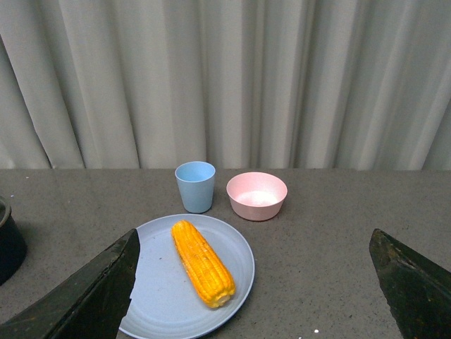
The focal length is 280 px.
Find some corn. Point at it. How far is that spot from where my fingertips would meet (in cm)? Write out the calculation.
Where the fingertips would meet: pixel (247, 236), depth ≈ 10.0 cm
Corn: pixel (210, 277), depth ≈ 36.9 cm
Forward = object depth - fingertip depth = 36.9 - 10.0 = 26.9 cm
Right of the fingertips ≈ -2.8 cm
Down from the fingertips ≈ 11.5 cm
Total distance = √(forward² + right² + down²) = √(26.9² + (-2.8)² + 11.5²) = 29.4 cm
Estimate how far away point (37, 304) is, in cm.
6.4
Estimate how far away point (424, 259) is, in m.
0.080
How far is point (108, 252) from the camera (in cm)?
8.3
